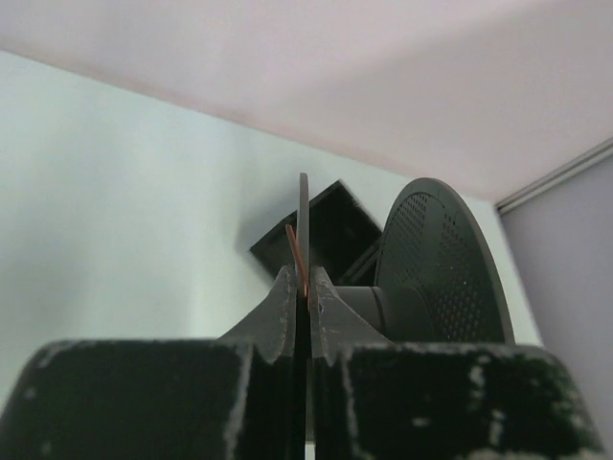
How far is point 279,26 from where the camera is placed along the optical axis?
1.669 ft

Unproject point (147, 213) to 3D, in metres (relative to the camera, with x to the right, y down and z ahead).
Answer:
(-0.217, -0.026, 0.498)

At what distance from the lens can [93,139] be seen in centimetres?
50.6

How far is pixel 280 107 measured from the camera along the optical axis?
63.7 centimetres

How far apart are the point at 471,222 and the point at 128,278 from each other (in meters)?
0.419

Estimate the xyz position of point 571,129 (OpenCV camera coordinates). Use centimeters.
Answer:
(53.3, -21.0, 75.4)

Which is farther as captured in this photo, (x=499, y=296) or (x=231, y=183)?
(x=231, y=183)

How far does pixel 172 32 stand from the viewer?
50.4 centimetres

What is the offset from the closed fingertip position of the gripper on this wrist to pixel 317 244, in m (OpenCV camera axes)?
(0.014, 0.002, 0.465)

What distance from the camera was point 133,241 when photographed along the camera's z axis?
473mm

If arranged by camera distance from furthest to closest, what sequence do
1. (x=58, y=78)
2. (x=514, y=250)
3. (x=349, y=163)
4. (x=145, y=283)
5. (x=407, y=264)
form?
(x=514, y=250) → (x=349, y=163) → (x=58, y=78) → (x=145, y=283) → (x=407, y=264)

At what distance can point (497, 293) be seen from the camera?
130mm

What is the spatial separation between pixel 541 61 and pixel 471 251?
62.0 centimetres

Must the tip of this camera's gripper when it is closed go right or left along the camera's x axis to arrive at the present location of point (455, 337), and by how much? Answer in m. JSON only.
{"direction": "right", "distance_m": 0.060}

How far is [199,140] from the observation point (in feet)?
1.952

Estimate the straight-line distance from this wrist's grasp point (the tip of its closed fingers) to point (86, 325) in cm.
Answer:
36.5

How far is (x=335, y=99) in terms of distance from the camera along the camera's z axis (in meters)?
0.632

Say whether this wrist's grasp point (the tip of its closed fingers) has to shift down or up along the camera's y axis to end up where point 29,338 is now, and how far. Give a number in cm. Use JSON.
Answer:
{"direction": "down", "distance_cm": 9.0}

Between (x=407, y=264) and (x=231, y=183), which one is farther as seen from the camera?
(x=231, y=183)

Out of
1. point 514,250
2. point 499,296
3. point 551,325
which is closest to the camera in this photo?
point 499,296

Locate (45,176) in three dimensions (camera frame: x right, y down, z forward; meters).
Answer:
(-0.324, -0.069, 0.454)

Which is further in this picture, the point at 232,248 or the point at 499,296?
the point at 232,248

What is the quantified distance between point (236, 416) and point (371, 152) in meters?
0.765

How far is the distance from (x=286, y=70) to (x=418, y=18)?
20.0 cm

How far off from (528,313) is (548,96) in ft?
1.509

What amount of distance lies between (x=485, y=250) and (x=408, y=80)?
1.777ft

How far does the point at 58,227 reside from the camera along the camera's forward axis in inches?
17.17
